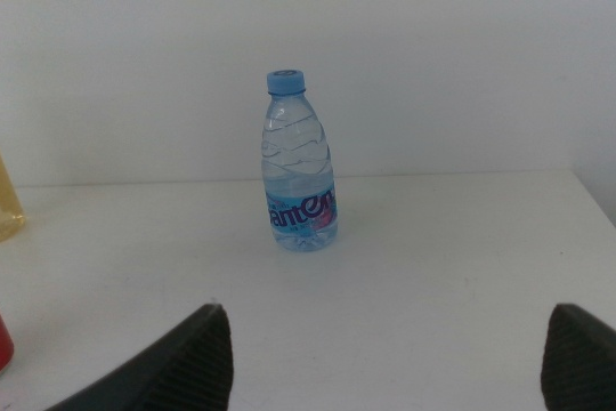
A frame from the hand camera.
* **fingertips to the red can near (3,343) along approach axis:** 20.6 cm
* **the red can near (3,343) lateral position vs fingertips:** 25.8 cm to the left
